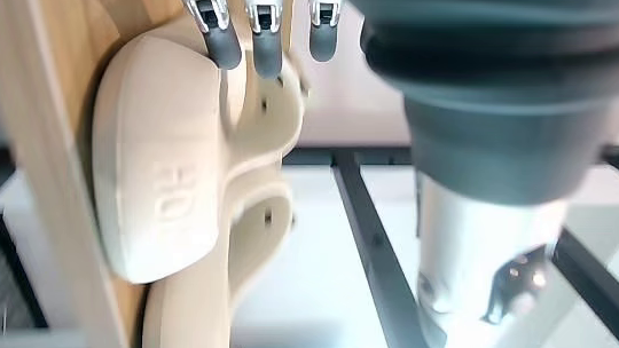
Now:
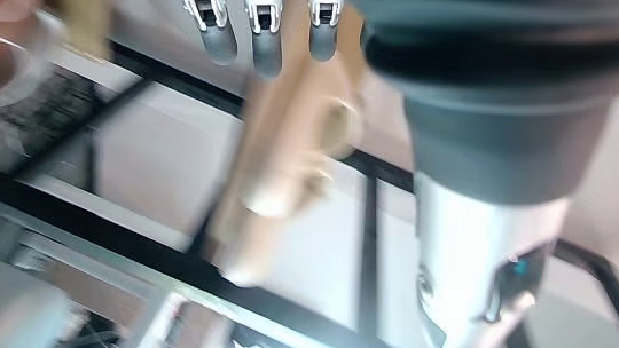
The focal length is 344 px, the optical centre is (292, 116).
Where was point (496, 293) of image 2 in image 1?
on the gripper
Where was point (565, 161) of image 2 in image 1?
on the gripper
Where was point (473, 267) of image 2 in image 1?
on the gripper
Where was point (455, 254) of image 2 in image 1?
on the gripper
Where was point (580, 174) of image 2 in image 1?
on the gripper
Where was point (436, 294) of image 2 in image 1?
on the gripper
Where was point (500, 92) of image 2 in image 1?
on the gripper
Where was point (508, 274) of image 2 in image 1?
on the gripper
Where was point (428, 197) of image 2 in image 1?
on the gripper
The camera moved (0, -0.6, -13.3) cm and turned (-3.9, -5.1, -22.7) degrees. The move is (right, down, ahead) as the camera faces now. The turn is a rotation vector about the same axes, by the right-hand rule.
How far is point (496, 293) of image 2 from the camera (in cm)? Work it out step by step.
Same point in image 1: it moves with the camera, so can't triangulate
Depth ~ 7.5 cm
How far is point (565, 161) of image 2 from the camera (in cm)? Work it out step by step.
Same point in image 1: it moves with the camera, so can't triangulate
Depth ~ 5.2 cm
